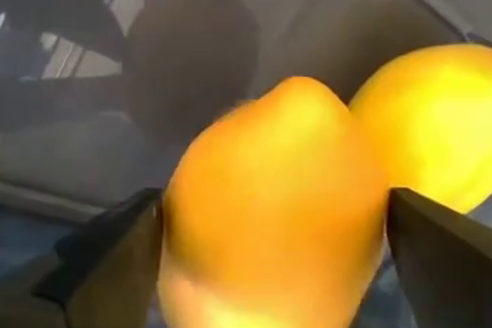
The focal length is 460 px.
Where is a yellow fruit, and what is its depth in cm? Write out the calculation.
Location: (274, 200)
Endpoints: (166, 224), (383, 231)
Span in pixels = √((383 - 166)² + (231 - 224)²) = 217 px
Real span ≈ 4.8 cm
Distance from the camera = focal length · real span / span in pixels = 460 · 4.8 / 217 = 10.2 cm
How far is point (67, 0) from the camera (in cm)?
12.4
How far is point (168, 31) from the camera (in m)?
0.14
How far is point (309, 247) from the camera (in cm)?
9.3
